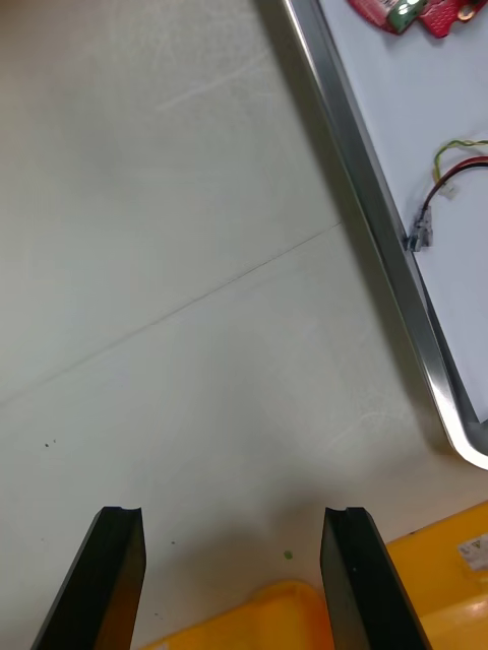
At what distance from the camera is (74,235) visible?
0.220 metres

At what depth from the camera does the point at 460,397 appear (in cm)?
24.6

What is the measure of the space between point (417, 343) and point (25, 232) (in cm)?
22.2

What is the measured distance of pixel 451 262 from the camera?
227 millimetres

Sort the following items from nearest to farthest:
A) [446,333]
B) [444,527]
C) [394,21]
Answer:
1. [394,21]
2. [446,333]
3. [444,527]

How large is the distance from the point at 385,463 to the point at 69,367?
8.26 inches

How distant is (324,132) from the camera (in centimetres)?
20.9

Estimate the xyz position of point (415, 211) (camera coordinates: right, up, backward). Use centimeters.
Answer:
(9.9, 6.2, -21.9)

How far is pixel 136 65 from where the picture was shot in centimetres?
20.0

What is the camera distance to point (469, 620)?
0.690 feet

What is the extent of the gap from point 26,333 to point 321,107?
0.203 m

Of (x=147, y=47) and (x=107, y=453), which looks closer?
(x=147, y=47)

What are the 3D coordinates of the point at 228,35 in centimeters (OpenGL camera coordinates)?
(-0.3, 14.4, -19.7)

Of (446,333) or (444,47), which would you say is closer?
(444,47)

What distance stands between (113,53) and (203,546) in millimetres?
301

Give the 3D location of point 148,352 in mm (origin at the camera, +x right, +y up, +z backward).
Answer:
(-51, -17, -238)

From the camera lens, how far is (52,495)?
0.264 metres

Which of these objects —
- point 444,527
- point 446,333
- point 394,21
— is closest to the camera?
point 394,21

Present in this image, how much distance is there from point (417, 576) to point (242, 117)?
286 millimetres

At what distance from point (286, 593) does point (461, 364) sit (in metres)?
0.199

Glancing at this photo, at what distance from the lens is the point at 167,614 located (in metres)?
0.293

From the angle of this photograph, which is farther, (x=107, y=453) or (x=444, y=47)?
(x=107, y=453)

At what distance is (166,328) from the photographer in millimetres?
234
